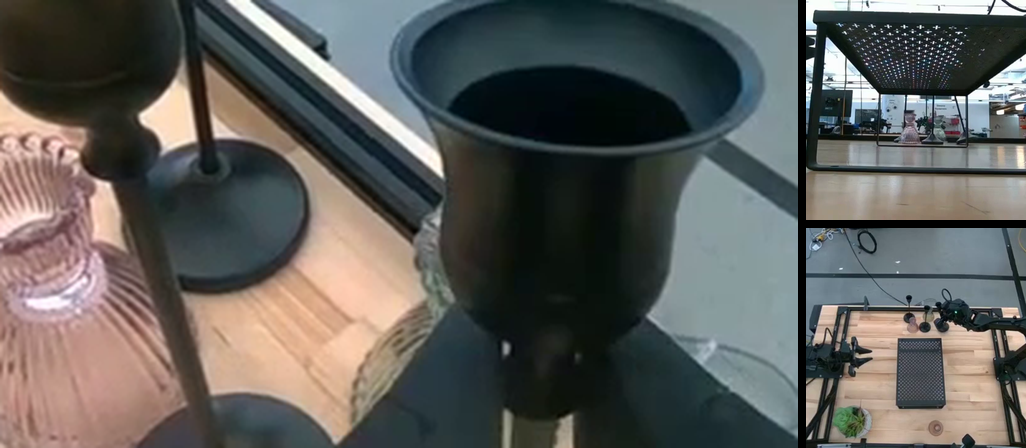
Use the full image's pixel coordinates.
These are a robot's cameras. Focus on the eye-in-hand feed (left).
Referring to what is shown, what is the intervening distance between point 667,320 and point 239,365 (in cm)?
111.8

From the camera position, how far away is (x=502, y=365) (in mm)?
88

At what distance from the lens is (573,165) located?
72mm

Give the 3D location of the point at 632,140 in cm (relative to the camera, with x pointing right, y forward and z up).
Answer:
(2.7, 9.2, 1.0)

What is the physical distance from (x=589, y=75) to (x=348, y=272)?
0.219m

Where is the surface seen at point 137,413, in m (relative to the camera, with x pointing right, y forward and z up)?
(-0.079, 0.257, -0.058)

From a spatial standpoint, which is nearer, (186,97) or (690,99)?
(690,99)

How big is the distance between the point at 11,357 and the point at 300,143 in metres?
0.141

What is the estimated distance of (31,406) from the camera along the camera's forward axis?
24.8cm

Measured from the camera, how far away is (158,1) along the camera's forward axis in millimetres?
94

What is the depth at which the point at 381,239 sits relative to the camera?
315 millimetres

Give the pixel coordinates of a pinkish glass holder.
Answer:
(52, 297)

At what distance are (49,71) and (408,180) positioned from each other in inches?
8.74

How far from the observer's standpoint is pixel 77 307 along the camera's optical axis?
0.770 ft

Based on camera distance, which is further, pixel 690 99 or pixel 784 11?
pixel 784 11

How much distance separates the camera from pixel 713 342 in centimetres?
126.0

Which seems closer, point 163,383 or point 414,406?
point 414,406

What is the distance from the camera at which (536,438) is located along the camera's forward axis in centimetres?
9.3
